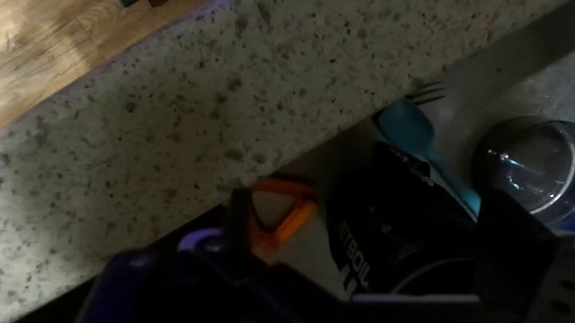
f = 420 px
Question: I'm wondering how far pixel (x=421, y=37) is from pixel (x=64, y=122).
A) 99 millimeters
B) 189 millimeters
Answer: B

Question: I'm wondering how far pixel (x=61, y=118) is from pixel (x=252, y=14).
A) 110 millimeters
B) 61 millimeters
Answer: A

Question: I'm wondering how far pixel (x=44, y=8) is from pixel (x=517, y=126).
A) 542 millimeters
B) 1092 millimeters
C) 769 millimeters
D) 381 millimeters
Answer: B

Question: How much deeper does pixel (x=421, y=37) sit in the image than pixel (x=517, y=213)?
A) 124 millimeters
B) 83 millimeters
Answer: B

